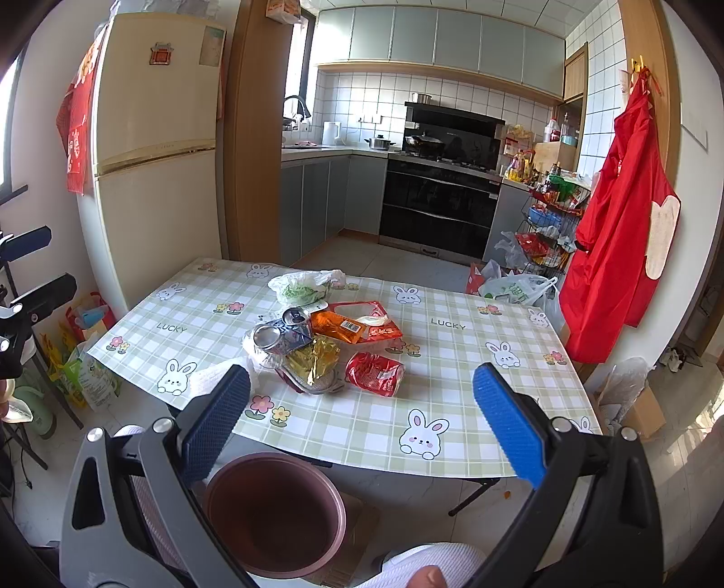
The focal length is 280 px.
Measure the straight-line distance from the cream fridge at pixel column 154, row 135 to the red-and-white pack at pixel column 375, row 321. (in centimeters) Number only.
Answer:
83.5
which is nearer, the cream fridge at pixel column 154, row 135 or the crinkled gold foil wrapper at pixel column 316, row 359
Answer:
crinkled gold foil wrapper
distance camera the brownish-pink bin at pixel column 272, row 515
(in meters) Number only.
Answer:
0.474
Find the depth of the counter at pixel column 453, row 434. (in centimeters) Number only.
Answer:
41.6
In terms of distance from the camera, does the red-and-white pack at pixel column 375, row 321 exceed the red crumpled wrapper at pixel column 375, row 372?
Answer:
Yes
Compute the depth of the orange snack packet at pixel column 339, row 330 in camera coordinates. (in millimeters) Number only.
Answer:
546
